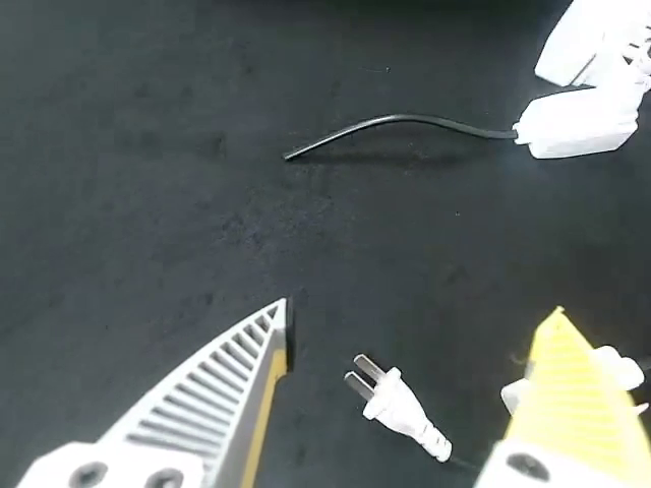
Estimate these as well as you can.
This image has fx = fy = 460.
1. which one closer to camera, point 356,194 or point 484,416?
point 484,416
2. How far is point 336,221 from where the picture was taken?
23.4 cm
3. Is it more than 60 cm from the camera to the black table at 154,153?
no
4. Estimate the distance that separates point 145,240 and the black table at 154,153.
5.1 cm
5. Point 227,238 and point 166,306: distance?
4.3 cm
